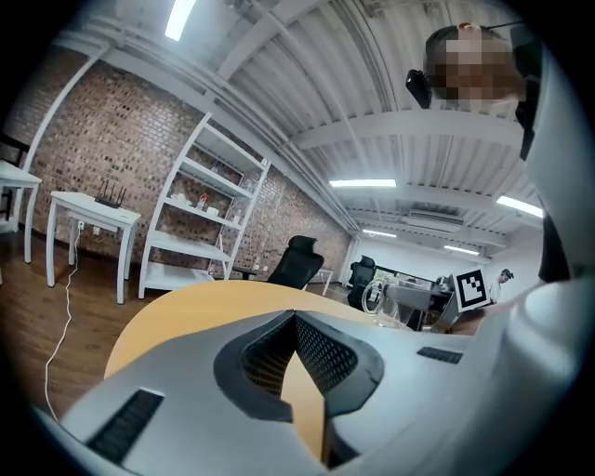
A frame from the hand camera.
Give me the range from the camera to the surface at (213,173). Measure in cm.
124.6 centimeters

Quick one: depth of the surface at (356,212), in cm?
457.9 centimeters

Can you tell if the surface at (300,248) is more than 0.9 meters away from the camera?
Yes

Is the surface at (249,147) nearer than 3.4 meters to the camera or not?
Yes

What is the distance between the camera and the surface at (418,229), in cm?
354.5 centimeters

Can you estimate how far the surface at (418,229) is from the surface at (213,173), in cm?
516.7 centimeters

